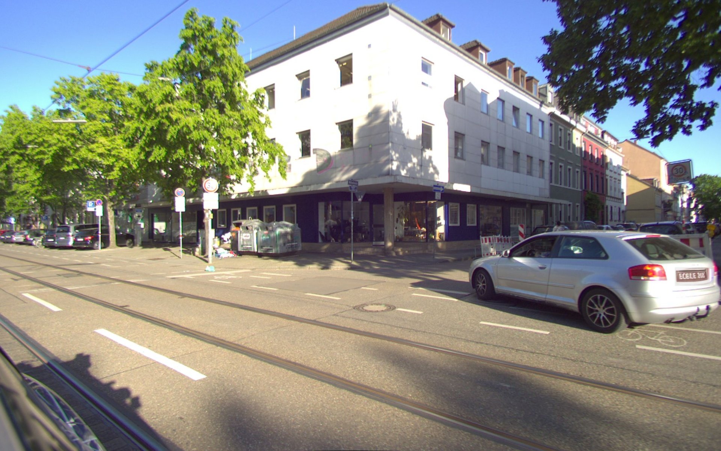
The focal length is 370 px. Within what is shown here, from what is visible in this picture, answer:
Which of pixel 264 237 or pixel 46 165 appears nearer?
pixel 264 237

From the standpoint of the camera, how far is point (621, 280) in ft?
16.4

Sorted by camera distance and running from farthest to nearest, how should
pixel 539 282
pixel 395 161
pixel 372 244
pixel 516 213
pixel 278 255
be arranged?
pixel 516 213, pixel 372 244, pixel 395 161, pixel 278 255, pixel 539 282

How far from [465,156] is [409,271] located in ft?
39.8

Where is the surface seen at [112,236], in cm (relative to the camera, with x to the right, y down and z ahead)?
(-1754, 86, 2713)

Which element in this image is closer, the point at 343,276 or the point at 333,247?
the point at 343,276

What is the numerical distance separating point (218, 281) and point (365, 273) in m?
4.67

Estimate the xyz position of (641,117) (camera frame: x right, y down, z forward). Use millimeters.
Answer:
(7688, -2772, 10067)

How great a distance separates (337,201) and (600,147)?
133ft

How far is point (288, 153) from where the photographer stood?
21.9m

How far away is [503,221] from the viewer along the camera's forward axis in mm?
26053

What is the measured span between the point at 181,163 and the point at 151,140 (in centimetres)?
332

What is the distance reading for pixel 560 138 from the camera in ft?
115

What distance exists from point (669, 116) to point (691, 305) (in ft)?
25.0

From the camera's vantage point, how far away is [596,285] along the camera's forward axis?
5.32m

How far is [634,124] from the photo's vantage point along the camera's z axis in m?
10.2

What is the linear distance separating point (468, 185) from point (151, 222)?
27567 mm

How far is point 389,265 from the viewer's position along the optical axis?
15.4 m

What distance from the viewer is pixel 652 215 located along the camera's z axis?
74129 millimetres

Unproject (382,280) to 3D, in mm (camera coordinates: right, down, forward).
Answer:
(776, 1533, 10474)

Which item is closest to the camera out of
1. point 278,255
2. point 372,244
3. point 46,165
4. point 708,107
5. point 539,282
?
point 539,282

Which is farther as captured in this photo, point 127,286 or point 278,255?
point 278,255

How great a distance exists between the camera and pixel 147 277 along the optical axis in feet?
38.8
